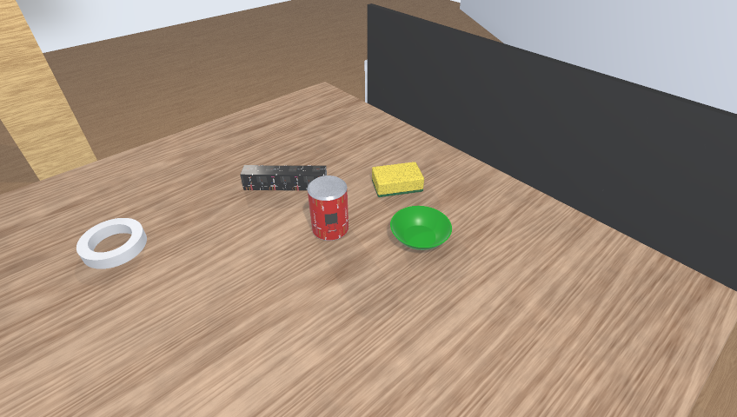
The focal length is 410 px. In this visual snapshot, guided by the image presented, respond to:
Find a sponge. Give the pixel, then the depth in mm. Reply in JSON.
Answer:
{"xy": [397, 179], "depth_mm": 905}

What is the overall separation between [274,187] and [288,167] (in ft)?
0.183

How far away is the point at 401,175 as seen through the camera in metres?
0.915

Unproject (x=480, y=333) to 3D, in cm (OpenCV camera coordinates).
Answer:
(17.7, 19.8, 65.7)

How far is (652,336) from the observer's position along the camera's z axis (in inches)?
25.69

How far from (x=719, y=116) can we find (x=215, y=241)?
100.3 centimetres

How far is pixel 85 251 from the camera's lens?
29.88 inches

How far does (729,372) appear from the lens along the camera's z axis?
5.251 feet

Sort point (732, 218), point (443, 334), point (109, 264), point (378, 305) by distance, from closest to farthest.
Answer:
point (443, 334)
point (378, 305)
point (109, 264)
point (732, 218)

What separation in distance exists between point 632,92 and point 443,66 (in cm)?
52.0

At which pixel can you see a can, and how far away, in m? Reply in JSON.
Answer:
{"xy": [328, 207], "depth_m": 0.753}

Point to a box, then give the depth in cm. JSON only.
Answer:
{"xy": [280, 176], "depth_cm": 91.0}

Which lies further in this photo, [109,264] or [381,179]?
[381,179]

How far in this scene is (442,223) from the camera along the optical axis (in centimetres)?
82.1

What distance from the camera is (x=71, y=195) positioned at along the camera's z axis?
92.1cm

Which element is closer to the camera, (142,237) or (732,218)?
(142,237)

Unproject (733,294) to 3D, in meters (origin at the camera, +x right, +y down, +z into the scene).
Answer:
(0.631, 0.149, 0.714)

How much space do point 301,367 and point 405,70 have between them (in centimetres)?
104.5

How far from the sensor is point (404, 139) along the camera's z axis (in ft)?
3.622

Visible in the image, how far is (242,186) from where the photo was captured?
928mm
